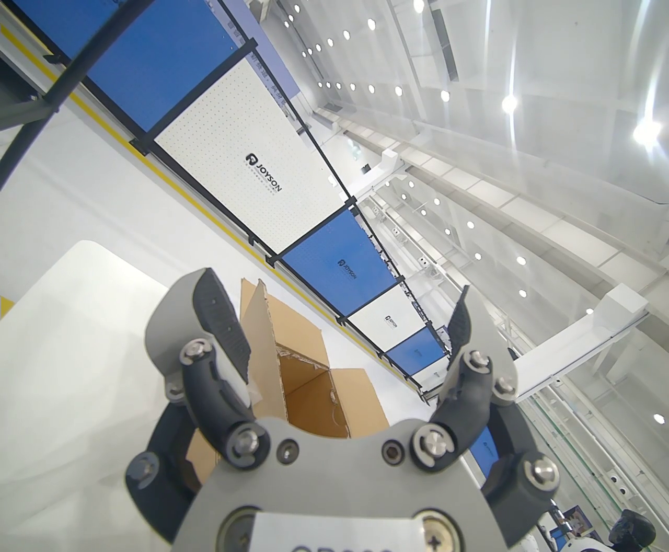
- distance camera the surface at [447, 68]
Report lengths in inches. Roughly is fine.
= 268
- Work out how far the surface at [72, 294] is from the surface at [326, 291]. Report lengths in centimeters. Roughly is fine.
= 299
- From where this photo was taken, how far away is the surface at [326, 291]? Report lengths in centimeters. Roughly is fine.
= 335
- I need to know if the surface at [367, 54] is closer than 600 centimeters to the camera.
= nope
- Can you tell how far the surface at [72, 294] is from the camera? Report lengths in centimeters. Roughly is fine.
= 37
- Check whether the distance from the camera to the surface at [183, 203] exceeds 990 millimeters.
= yep
